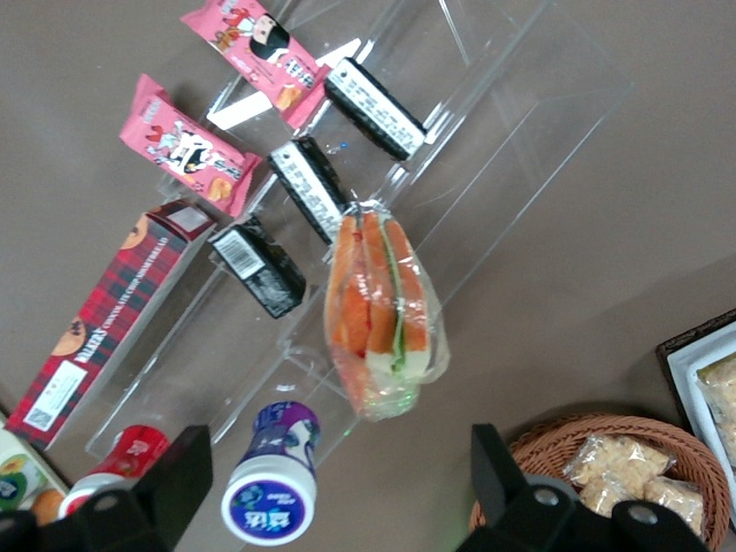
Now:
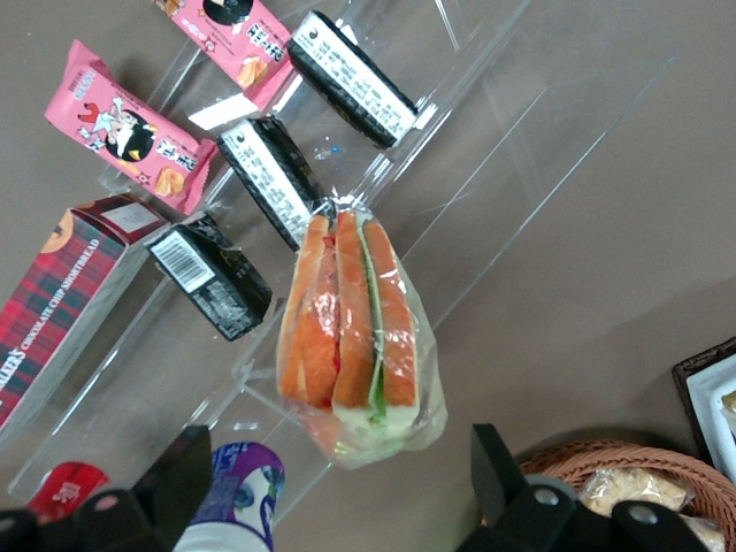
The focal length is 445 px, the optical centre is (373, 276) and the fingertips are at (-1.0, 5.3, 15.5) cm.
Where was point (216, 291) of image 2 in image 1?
[265, 278]
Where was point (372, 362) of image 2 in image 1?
[395, 322]
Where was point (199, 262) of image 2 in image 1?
[252, 255]
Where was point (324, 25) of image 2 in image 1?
[353, 67]
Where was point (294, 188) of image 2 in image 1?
[329, 194]
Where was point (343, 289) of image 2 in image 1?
[371, 271]
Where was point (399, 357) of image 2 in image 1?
[415, 315]
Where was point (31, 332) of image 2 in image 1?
[111, 314]
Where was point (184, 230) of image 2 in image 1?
[240, 229]
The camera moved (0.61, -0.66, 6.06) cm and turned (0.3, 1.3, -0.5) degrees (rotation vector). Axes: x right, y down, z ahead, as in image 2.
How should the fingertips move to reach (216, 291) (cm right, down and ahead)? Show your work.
In image 1: (265, 278)
Lens distortion: small
Without the rotation = (265, 278) rotated by (-0.3, -1.3, 0.5) degrees = (254, 279)
Shift in x = 254 − 216 = 38 px
Pixels from centre = 254 − 373 = -119 px
Depth = (focal length × move right − pixels from centre × move ahead) ÷ shift = (445 × 0.61 − (-119) × 6.06) ÷ 38 = (271.45 − (-721.14)) ÷ 38 = 992.59 ÷ 38 = 26.1 cm
Right of the camera = (x − centre x) × depth ÷ focal length = (216 − 373) × 26.1 ÷ 445 = -9.2 cm
Down from the camera = (y − centre y) × depth ÷ focal length = (291 − 276) × 26.1 ÷ 445 = 0.9 cm
From the fingertips = (right, down, depth) − fingertips = (-9.2, 0.9, 26.1) − (-1.0, 5.3, 15.5) = (-8.2, -4.4, 10.6) cm
If I closed now, would that point be between the fingertips? no
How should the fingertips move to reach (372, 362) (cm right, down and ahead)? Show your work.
In image 1: (395, 322)
Lens distortion: small
Without the rotation = (395, 322) rotated by (-0.3, -1.3, 0.5) degrees = (384, 324)
Shift in y = 324 − 362 = -38 px
Pixels from centre = 324 − 276 = 48 px
Depth = (focal length × move down − pixels from centre × move ahead) ÷ shift = (445 × (-0.66) − 48 × 6.06) ÷ (-38) = (-293.7 − 290.88) ÷ (-38) = -584.58 ÷ (-38) = 15.4 cm
Right of the camera = (x − centre x) × depth ÷ focal length = (372 − 373) × 15.4 ÷ 445 = 0.0 cm
Down from the camera = (y − centre y) × depth ÷ focal length = (362 − 276) × 15.4 ÷ 445 = 3.0 cm
From the fingertips = (right, down, depth) − fingertips = (0.0, 3.0, 15.4) − (-1.0, 5.3, 15.5) = (1.0, -2.3, -0.1) cm
If I closed now, would that point be between the fingertips? no
